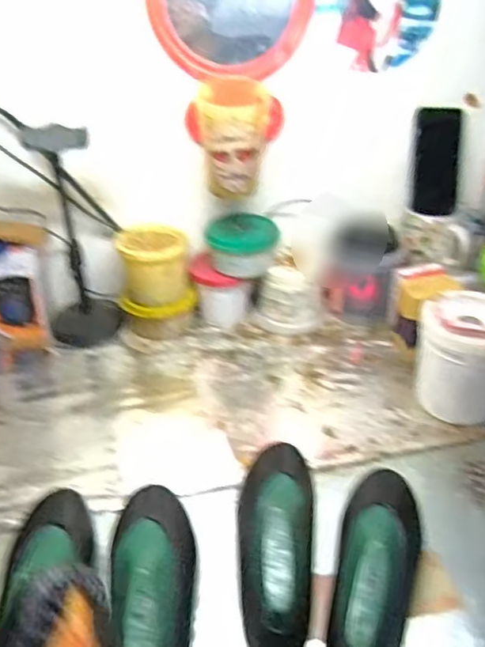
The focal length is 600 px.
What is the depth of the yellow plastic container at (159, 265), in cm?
90.7
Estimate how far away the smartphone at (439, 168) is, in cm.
93.7
